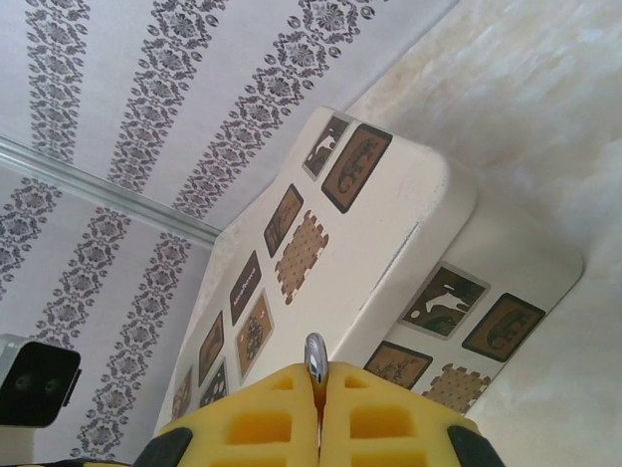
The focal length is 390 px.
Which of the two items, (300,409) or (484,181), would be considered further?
(484,181)

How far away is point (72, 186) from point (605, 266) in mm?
864

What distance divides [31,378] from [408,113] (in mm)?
322

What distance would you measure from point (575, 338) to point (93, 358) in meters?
0.768

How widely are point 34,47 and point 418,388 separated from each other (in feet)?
2.129

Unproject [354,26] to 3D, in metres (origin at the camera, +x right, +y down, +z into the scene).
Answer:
(0.047, -0.223, 0.421)

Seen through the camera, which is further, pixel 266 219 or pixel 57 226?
pixel 57 226

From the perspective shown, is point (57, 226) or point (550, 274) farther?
point (57, 226)

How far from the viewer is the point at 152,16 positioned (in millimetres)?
459

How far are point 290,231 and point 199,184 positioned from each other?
22.53 inches

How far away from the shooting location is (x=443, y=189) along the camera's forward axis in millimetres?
124

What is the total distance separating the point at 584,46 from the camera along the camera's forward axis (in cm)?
20.3

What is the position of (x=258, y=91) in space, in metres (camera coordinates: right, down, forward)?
(-0.071, -0.190, 0.525)

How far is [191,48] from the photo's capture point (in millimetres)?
488

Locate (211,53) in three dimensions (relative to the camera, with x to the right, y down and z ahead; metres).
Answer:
(-0.124, -0.225, 0.489)

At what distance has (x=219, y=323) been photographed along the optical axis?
0.880 ft

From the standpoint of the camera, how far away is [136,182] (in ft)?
2.556

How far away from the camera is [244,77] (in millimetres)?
510

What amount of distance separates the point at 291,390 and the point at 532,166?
0.183 m

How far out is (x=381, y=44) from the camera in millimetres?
430

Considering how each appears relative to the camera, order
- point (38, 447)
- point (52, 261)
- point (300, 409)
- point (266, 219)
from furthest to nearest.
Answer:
point (52, 261), point (38, 447), point (266, 219), point (300, 409)

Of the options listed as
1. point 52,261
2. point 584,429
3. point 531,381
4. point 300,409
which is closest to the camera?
point 300,409

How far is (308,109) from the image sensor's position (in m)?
0.532
